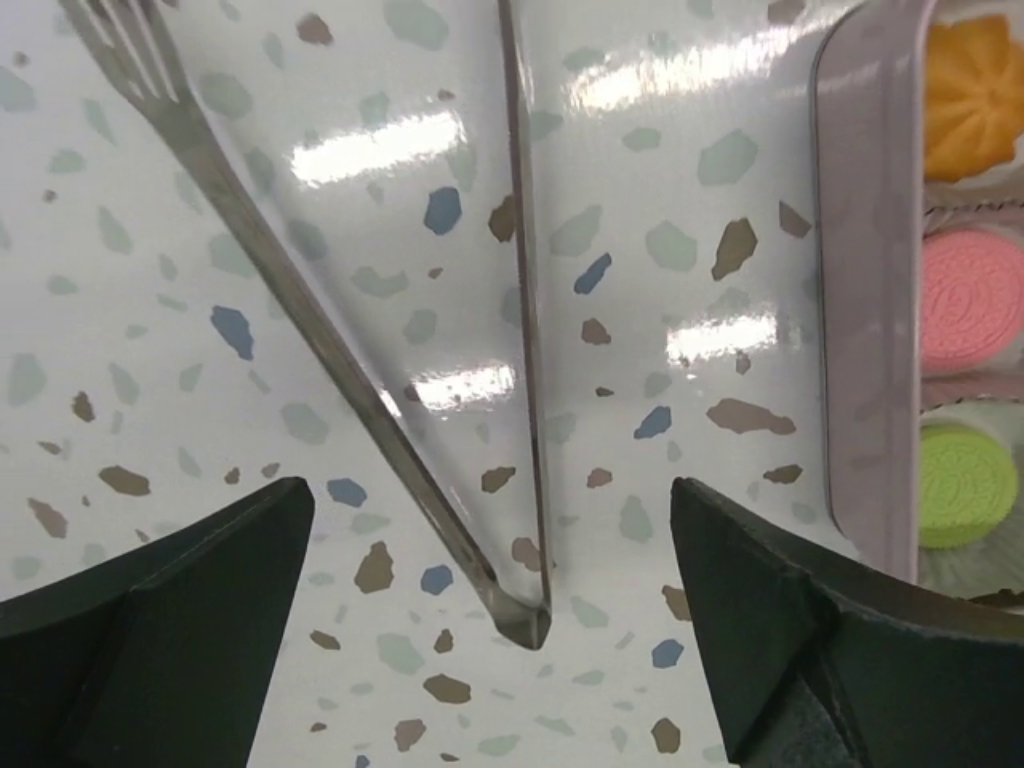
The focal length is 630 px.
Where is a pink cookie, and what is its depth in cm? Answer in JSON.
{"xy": [972, 295], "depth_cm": 18.5}
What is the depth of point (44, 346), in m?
0.23
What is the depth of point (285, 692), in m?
0.28
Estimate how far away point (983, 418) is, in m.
0.21
